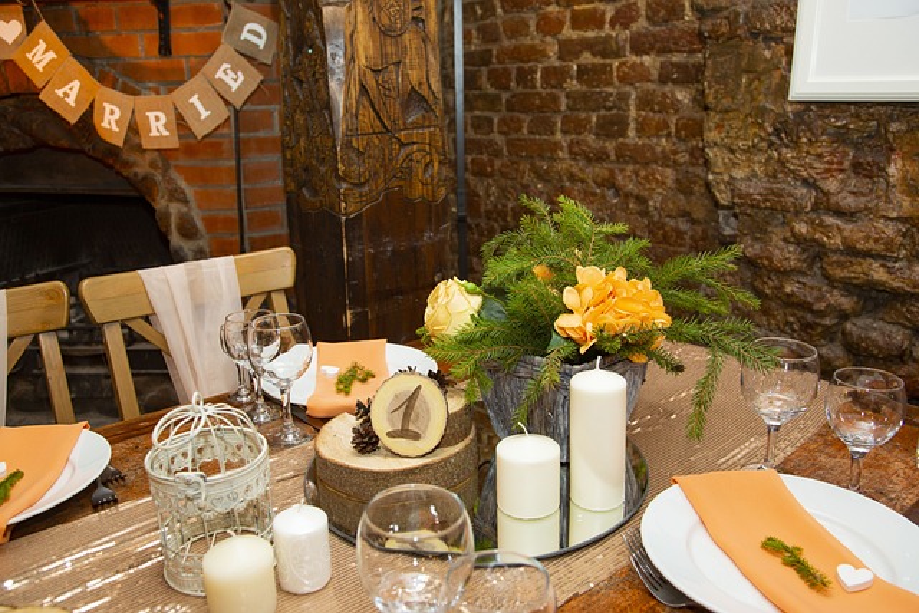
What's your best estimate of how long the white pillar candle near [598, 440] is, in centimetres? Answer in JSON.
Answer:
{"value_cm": 15.7}
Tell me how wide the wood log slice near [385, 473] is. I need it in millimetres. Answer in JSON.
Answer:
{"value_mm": 179}
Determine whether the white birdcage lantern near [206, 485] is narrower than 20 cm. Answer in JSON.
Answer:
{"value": true}
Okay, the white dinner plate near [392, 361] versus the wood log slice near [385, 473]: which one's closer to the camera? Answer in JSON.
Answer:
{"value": "wood log slice"}
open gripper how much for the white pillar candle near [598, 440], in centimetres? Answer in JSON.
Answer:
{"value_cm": 6.2}
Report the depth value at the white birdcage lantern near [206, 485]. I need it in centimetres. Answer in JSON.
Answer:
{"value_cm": 122.8}
